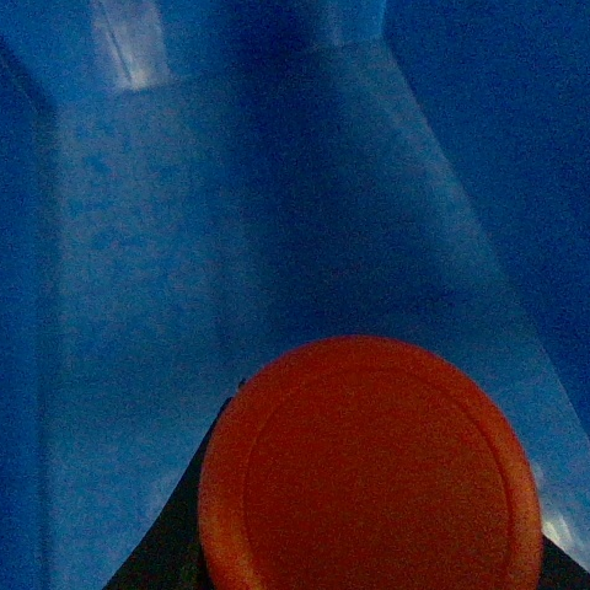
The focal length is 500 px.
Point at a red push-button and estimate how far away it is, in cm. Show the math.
Position in the image: (371, 467)
Endpoints: (203, 462), (527, 462)
Apparent size = 527 - 203 = 324 px
Physical size ~ 4.2 cm
Depth = focal length * physical size / apparent size = 500 * 4.2 / 324 = 6.5 cm
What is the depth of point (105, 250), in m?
0.36
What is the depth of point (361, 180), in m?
0.37
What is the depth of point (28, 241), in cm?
35.2
